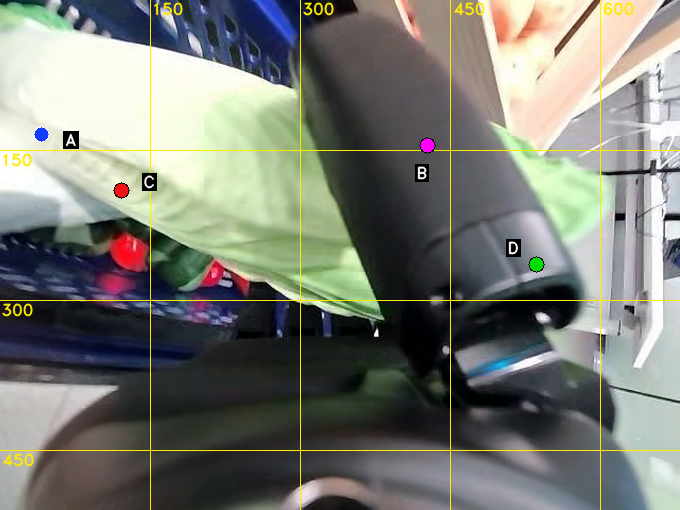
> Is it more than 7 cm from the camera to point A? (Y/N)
Y
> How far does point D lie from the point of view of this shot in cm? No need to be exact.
Estimated at 5 cm.
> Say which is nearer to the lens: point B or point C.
Point B, it seems.
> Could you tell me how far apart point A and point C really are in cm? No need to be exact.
Straight line: 5 cm.
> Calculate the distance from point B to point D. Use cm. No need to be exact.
Roughly 3 cm in a straight line.
